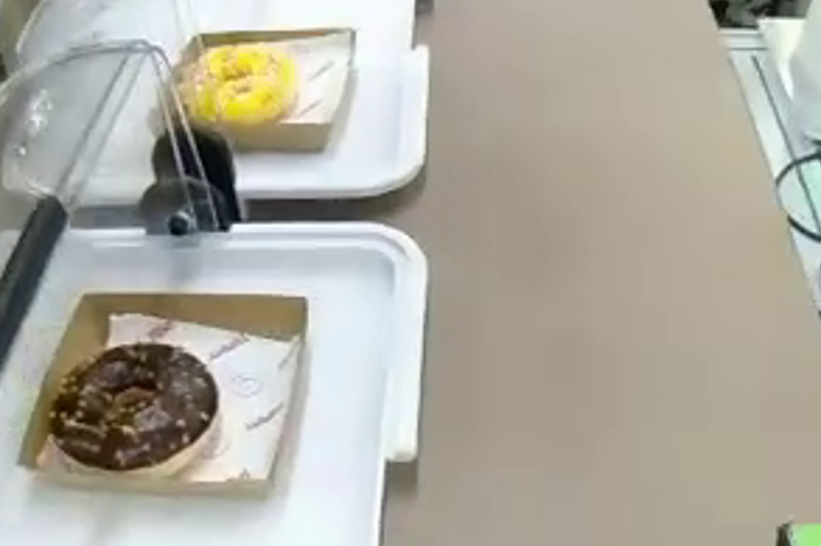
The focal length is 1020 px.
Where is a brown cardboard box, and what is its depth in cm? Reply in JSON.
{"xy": [290, 135], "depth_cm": 71.5}
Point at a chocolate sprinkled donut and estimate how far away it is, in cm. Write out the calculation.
Position in the image: (135, 407)
Endpoints: (51, 407), (217, 407)
Apparent span = 217 - 51 = 166 px
Actual span ≈ 9.1 cm
Depth = focal length * actual span / apparent span = 1020 * 9.1 / 166 = 55.9 cm
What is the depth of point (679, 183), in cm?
69.3
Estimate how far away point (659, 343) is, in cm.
58.7
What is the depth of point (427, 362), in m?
0.586
